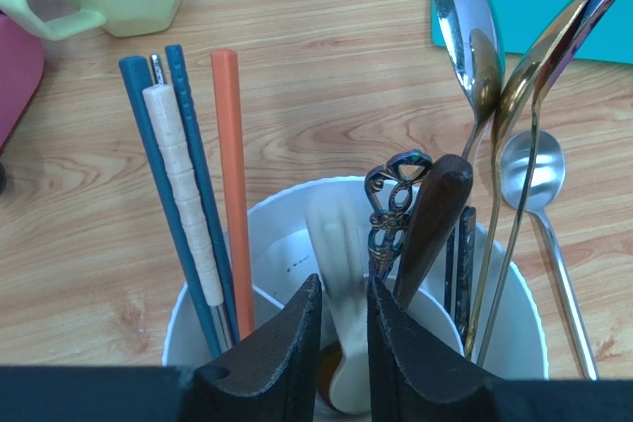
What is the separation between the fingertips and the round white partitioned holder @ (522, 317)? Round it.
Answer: ~9 cm
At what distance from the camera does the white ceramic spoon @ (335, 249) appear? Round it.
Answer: ~14 cm
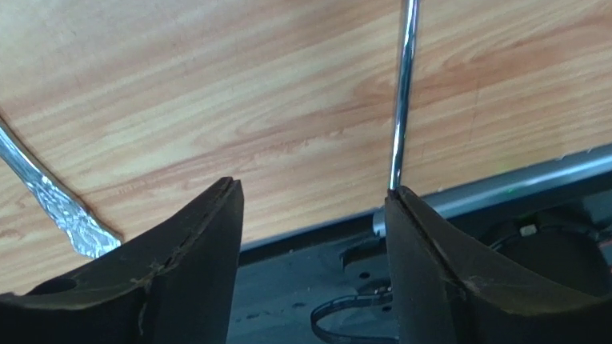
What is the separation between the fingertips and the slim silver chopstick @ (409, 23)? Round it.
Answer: ~8 cm
